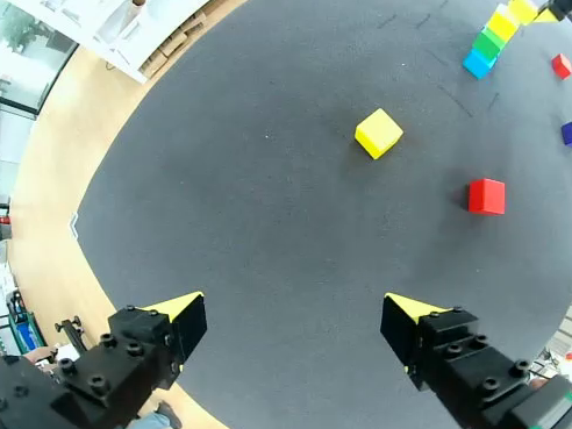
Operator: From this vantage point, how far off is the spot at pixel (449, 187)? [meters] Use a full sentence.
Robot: From the viewpoint of this photo, the spot at pixel (449, 187) is 0.204 m away.
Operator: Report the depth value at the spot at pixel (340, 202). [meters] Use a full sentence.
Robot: The estimated depth of the spot at pixel (340, 202) from the camera is 0.226 m.
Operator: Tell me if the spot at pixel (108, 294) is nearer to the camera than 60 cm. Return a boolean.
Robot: true
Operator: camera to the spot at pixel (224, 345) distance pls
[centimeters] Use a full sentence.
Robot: In camera coordinates, the spot at pixel (224, 345) has a depth of 24.8 cm.
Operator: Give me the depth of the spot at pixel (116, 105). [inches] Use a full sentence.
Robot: The spot at pixel (116, 105) has a depth from the camera of 48.3 in.
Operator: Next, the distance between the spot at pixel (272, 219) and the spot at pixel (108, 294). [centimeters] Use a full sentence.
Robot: Going straight from the spot at pixel (272, 219) to the spot at pixel (108, 294) covers 28.9 cm.
